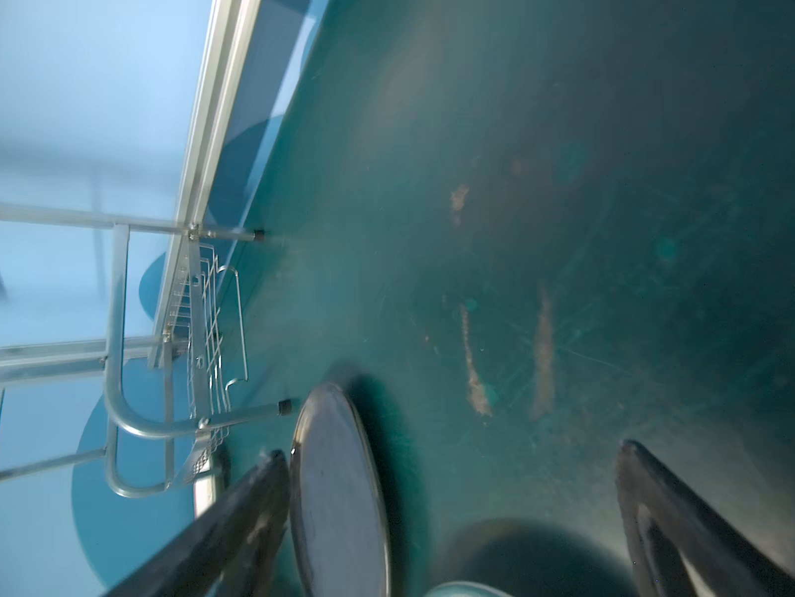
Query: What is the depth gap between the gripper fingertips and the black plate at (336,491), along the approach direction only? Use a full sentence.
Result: The forward distance from the fingertips along the gripper's pointing direction to the black plate at (336,491) is 108 millimeters.
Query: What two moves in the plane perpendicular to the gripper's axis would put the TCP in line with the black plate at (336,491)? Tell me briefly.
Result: Go 86 millimeters to the left and 183 millimeters down.
